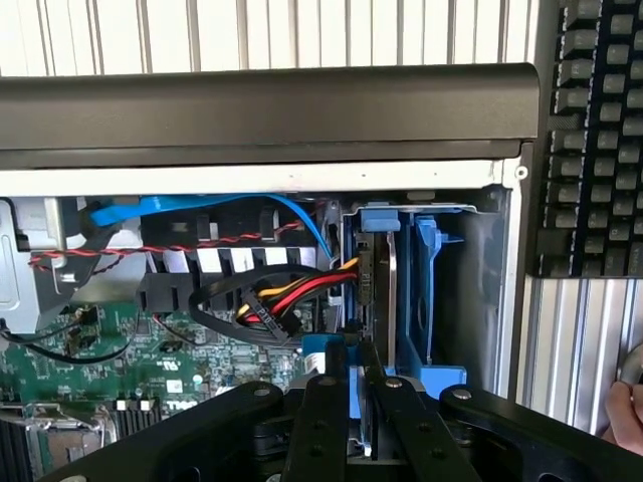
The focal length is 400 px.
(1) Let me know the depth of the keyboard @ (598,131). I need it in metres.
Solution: 0.282 m
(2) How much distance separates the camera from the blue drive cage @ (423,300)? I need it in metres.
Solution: 0.219 m
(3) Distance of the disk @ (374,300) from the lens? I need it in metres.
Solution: 0.185 m
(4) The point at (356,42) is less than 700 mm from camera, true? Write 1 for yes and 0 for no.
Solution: 1
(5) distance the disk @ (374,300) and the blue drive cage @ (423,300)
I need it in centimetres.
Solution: 4.7 cm
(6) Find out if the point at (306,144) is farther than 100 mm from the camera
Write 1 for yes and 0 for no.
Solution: 1
